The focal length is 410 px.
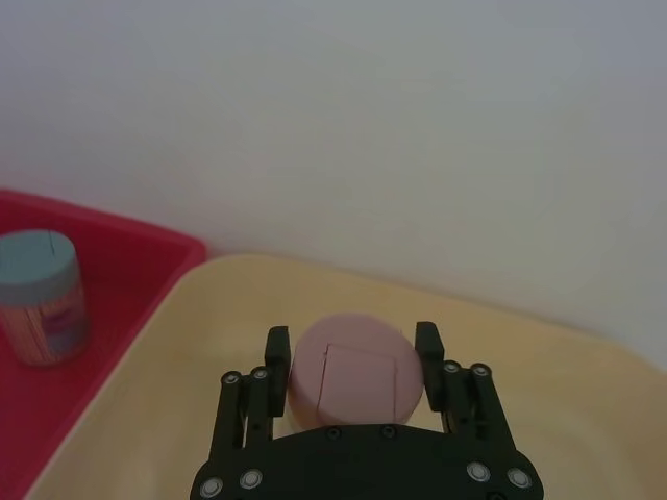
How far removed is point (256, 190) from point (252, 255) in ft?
0.150

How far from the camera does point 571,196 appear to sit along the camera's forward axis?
0.772 ft

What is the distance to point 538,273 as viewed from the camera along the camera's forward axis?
0.274 m

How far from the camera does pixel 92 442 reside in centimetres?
18.7

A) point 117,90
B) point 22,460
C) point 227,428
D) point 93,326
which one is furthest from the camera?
point 93,326

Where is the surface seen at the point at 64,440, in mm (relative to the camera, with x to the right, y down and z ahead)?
(-115, 81, 173)

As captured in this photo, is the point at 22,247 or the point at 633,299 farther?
the point at 633,299

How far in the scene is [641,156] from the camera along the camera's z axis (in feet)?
0.699

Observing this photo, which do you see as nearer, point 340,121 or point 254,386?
point 254,386

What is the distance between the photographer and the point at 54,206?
29.6cm

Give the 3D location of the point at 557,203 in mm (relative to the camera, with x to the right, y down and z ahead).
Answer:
(131, -27, 240)

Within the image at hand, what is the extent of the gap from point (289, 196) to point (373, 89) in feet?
0.299

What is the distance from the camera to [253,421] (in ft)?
0.389

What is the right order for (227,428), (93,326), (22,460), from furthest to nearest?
1. (93,326)
2. (22,460)
3. (227,428)

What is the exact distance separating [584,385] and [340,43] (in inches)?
11.63

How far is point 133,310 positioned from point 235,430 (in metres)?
0.234

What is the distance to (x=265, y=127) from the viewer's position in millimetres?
250

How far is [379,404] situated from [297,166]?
171 mm

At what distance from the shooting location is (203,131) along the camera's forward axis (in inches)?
10.25

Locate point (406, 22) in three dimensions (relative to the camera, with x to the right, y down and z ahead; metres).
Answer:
(0.035, -0.112, 0.200)

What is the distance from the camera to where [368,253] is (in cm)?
29.2

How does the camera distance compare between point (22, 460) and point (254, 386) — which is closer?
point (254, 386)

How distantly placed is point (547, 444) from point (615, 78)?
0.797ft
